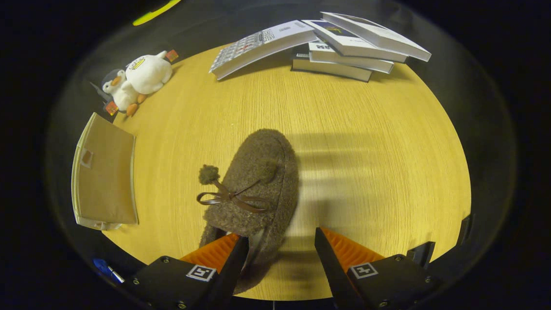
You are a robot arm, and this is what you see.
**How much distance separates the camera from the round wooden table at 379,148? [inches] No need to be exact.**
8

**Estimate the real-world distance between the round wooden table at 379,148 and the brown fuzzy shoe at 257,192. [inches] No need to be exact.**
8

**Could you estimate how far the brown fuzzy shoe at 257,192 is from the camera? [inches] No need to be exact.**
6

